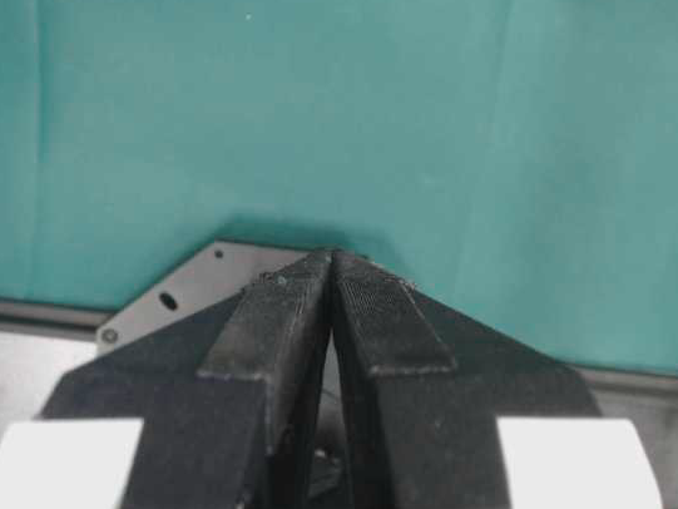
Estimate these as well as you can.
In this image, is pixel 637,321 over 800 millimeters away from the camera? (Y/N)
N
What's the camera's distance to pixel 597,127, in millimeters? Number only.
445
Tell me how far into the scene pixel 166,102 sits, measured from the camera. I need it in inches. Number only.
16.9
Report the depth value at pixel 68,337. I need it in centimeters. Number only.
46.9
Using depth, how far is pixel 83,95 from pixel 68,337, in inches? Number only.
5.6
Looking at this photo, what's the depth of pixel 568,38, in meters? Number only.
0.429
